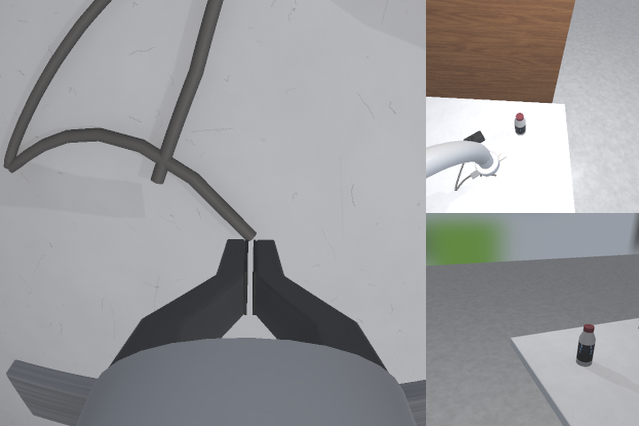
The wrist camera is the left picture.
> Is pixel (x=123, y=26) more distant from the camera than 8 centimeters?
Yes
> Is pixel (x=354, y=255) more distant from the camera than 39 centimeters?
No
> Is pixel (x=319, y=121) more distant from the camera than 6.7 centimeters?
Yes
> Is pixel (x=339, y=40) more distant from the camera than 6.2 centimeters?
Yes
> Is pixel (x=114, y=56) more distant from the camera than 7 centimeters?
Yes
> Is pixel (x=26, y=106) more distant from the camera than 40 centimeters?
No
